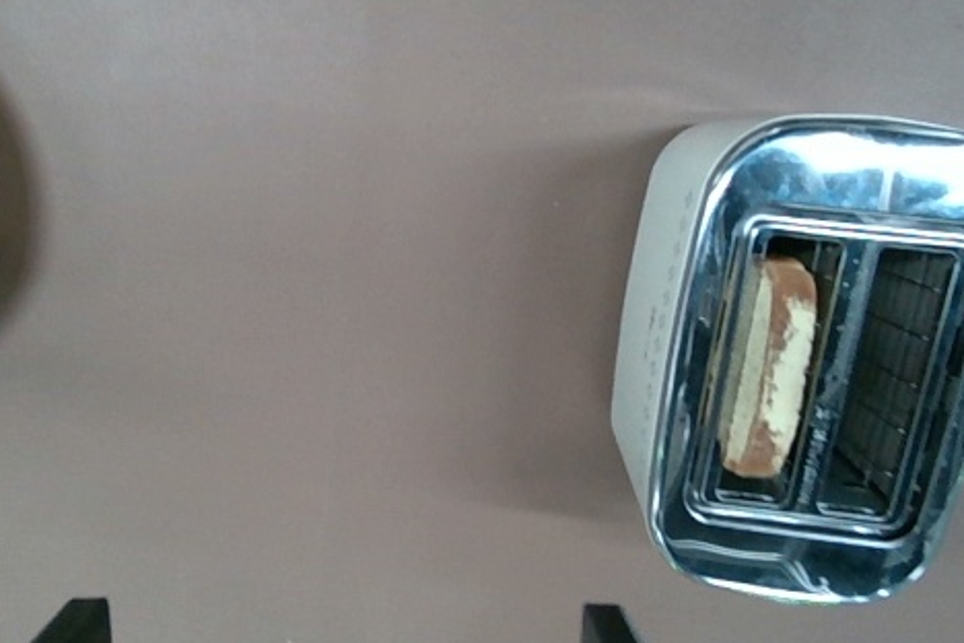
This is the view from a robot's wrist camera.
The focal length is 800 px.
how far is it the bread @ x=779, y=306 to the toaster @ x=903, y=215
a) 0.112 m b) 0.159 m c) 0.078 m
Answer:
c
Please tell me how long the bread is.
a) 0.103 m b) 0.048 m
Answer:
a
Along the viewing direction, how far away is the bread?
a) 0.354 m b) 0.622 m
Answer:
a
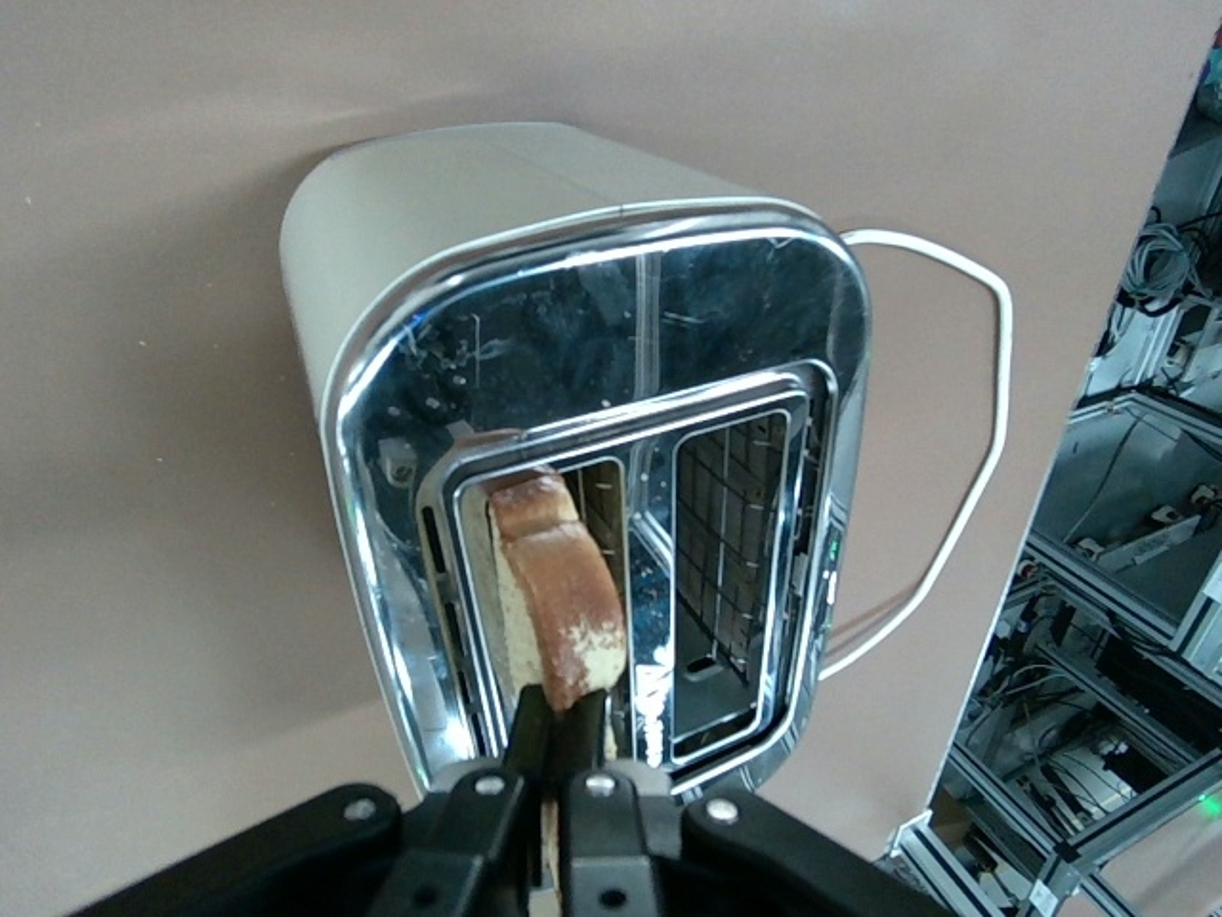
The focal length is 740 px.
Along the viewing direction, how far away is the bread?
a) 0.223 m b) 0.154 m c) 0.322 m d) 0.466 m
Answer:
b
